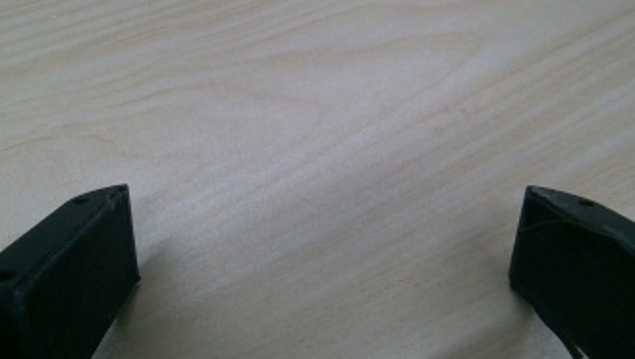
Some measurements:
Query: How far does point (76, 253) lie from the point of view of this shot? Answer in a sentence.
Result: Seen from the camera, point (76, 253) lies at a depth of 66mm.
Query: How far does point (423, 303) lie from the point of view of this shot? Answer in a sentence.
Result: Seen from the camera, point (423, 303) lies at a depth of 99mm.
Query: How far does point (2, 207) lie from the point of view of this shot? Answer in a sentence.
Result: Seen from the camera, point (2, 207) lies at a depth of 103mm.
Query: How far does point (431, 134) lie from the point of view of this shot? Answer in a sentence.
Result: Seen from the camera, point (431, 134) lies at a depth of 121mm.
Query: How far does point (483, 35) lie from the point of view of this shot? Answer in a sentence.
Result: Seen from the camera, point (483, 35) lies at a depth of 139mm.
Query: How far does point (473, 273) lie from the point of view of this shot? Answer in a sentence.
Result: Seen from the camera, point (473, 273) lies at a depth of 103mm.
